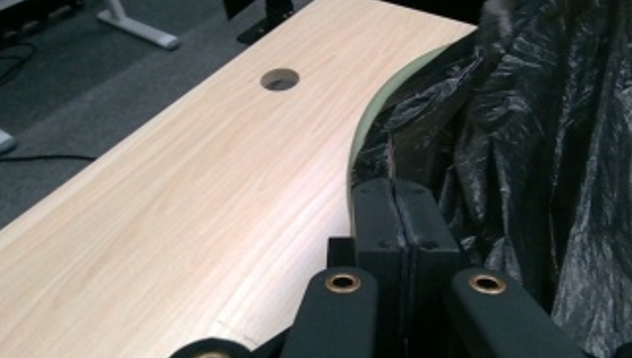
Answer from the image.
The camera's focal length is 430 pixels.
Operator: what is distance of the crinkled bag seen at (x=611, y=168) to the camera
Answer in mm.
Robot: 152 millimeters.
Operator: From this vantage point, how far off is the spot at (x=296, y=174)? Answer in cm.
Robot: 44.5 centimeters.
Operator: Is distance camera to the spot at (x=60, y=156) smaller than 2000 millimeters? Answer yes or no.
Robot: Yes.
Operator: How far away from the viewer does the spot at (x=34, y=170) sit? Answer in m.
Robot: 1.468 meters.
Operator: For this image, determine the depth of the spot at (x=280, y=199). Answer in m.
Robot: 0.424 meters.
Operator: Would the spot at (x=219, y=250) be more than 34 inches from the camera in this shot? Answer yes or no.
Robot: No.
